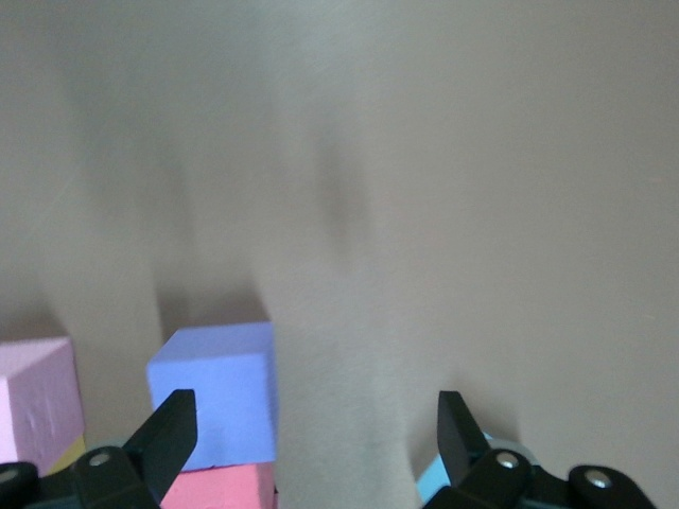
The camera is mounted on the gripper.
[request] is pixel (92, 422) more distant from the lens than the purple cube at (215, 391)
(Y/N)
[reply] Y
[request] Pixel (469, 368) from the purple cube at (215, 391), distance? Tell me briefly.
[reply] That's roughly 17.6 cm.
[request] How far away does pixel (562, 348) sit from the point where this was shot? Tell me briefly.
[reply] That's 29.5 cm.
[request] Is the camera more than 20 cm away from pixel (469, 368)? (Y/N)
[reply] Y
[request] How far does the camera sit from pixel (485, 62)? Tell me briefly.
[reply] Pixel (485, 62) sits about 26.3 cm away.
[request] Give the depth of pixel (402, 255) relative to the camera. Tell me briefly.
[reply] The camera is 27.2 cm from pixel (402, 255).
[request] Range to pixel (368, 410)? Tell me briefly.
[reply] It's roughly 28.3 cm from the lens.
